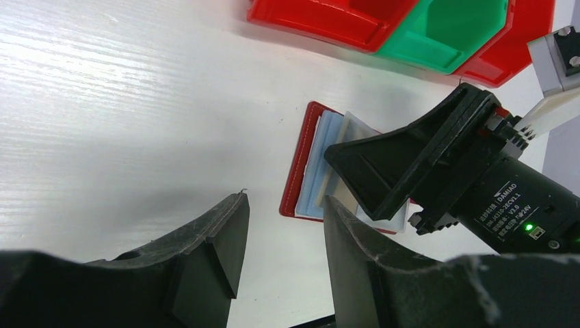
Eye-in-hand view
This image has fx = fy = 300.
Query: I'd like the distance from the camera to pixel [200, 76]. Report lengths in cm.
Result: 20.7 cm.
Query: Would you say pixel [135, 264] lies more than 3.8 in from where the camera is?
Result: No.
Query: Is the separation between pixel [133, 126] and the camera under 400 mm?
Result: Yes.
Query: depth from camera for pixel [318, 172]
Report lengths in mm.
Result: 269 mm.
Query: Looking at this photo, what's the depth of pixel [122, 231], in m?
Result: 0.193 m.
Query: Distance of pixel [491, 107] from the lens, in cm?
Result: 17.1 cm.
